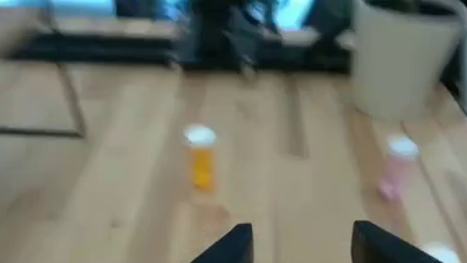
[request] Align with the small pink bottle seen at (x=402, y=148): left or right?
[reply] Right.
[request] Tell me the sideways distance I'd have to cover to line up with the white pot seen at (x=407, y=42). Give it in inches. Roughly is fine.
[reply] 6 in right.
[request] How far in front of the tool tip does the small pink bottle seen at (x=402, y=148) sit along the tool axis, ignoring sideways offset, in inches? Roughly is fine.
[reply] 11 in.
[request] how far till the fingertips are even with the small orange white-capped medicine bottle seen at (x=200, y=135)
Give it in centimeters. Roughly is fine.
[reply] 27 cm.
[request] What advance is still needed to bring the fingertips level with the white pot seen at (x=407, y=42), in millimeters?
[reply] 380 mm.
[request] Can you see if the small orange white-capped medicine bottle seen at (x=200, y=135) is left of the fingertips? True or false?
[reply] True.
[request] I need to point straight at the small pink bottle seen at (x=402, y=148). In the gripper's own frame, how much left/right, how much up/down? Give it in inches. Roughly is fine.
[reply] 5 in right, 2 in down.
